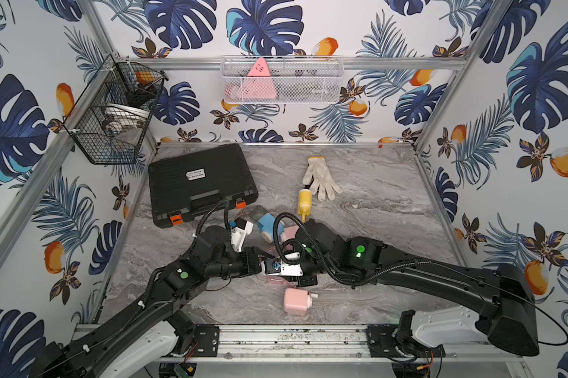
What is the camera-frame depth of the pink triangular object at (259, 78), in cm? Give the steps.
Edges: (259, 57), (259, 99)
True size: about 13.2 cm
Size in the image = 99 - 57 = 42 px
Focal length: about 280 px
Depth = focal length * true size / size in the image = 280 * 13.2 / 42 = 88.0 cm
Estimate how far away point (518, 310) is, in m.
0.400
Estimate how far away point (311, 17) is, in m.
0.848
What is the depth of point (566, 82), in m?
0.635
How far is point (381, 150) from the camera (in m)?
1.243
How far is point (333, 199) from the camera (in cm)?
106.2
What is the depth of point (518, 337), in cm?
41.3
